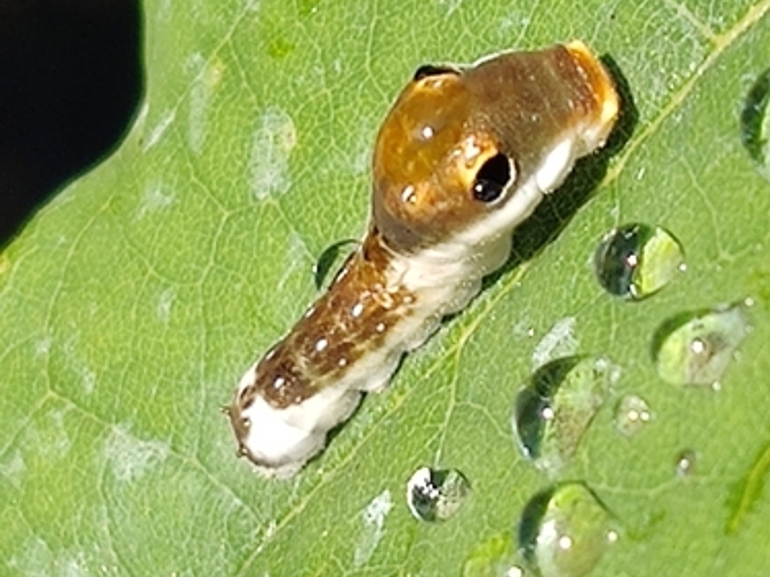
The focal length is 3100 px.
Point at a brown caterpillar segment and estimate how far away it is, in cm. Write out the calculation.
Location: (427, 231)
Opposite edges: (250, 456), (575, 42)
Span in the image = √((575 - 250)² + (456 - 42)²) = 526 px
Actual span ≈ 1.9 cm
Depth = focal length × actual span / span in the image = 3100 × 1.9 / 526 = 11.2 cm
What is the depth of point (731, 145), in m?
0.107
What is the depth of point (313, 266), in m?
0.119
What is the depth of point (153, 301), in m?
0.123
